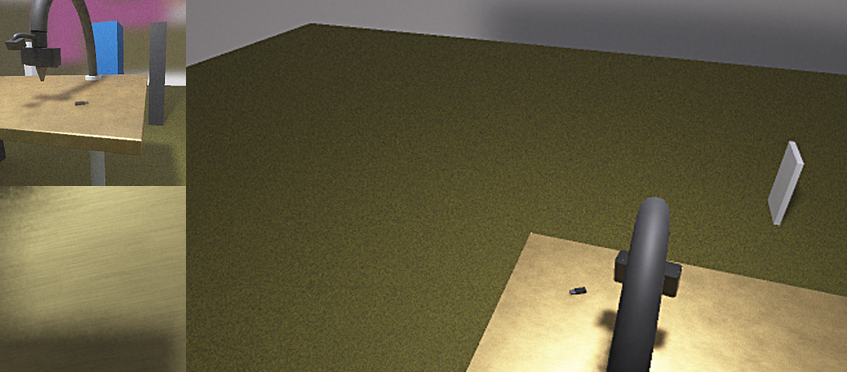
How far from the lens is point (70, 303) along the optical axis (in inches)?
7.02

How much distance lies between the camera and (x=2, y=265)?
0.167 m

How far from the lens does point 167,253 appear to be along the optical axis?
178 millimetres

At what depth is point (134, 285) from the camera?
0.593 feet
